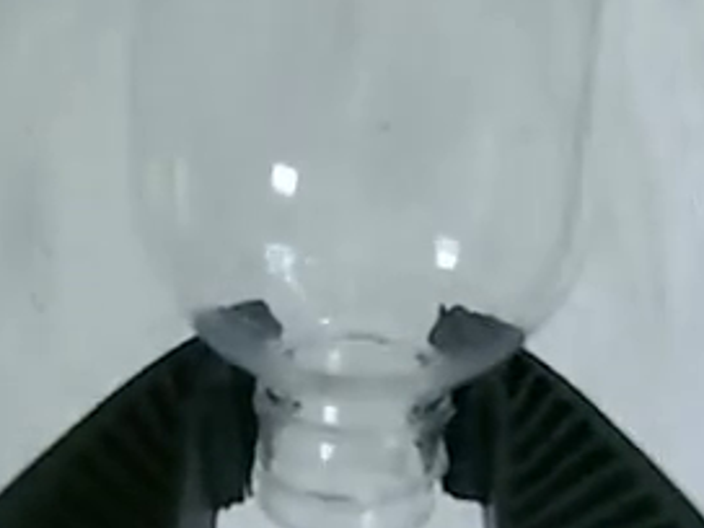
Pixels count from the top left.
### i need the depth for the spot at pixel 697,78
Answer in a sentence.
The z-distance from the camera to the spot at pixel 697,78 is 22.7 cm.

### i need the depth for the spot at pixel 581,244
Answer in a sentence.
The z-distance from the camera to the spot at pixel 581,244 is 22.7 cm.

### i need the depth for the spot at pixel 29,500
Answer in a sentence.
The z-distance from the camera to the spot at pixel 29,500 is 10.6 cm.

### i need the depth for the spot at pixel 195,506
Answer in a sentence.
The z-distance from the camera to the spot at pixel 195,506 is 11.2 cm.

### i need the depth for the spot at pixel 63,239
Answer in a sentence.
The z-distance from the camera to the spot at pixel 63,239 is 21.2 cm.

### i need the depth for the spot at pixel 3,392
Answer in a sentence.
The z-distance from the camera to the spot at pixel 3,392 is 21.4 cm.

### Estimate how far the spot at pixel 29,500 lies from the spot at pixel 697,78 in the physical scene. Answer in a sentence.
The distance separating the spot at pixel 697,78 and the spot at pixel 29,500 is roughly 16.5 cm.

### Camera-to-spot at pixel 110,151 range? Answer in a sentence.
The spot at pixel 110,151 has a depth from the camera of 21.1 cm.

